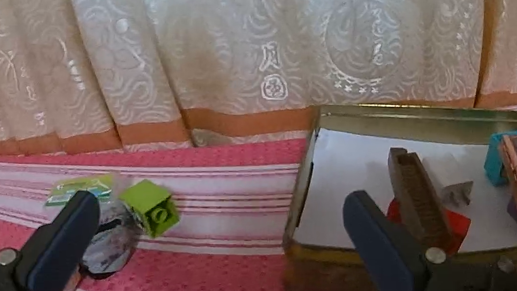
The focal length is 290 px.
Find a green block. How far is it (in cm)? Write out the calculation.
Position in the image: (152, 209)
Edge pixels: (135, 183), (169, 229)
Size in the image = √((169 − 135)² + (229 − 183)²) = 57 px
Real size ≈ 4.9 cm
Depth = focal length × real size / size in the image = 290 × 4.9 / 57 = 24.9 cm
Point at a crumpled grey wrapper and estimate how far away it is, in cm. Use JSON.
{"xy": [108, 249], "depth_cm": 18.9}
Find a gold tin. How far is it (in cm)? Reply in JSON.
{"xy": [411, 112], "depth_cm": 27.2}
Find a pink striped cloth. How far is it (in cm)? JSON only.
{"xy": [209, 267], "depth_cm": 19.5}
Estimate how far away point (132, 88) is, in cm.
32.4
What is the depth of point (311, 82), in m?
0.333
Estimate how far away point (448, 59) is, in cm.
29.5
